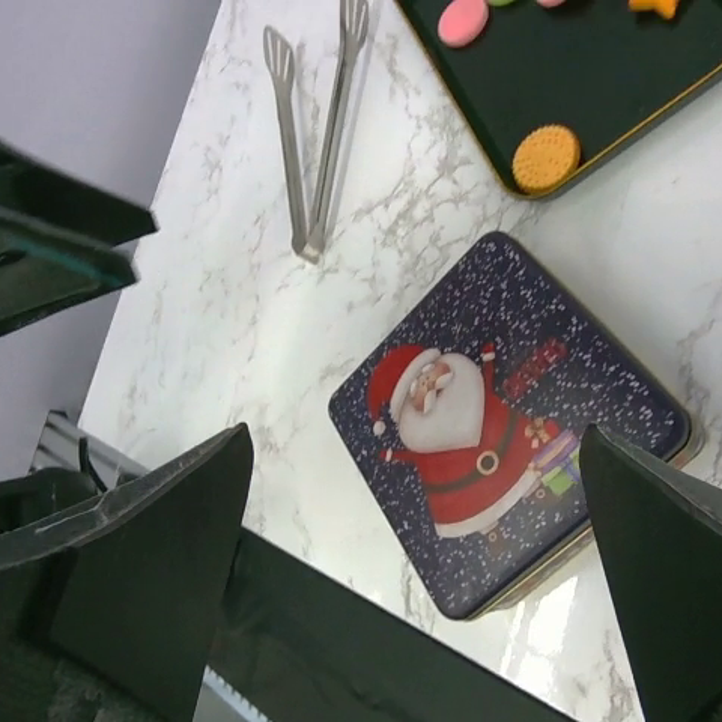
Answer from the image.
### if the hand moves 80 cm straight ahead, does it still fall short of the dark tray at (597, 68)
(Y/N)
N

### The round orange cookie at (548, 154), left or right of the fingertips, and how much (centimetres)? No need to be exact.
Right 9 cm

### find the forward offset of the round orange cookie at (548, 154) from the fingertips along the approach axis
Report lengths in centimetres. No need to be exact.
29 cm

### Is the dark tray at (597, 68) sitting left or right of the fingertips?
Right

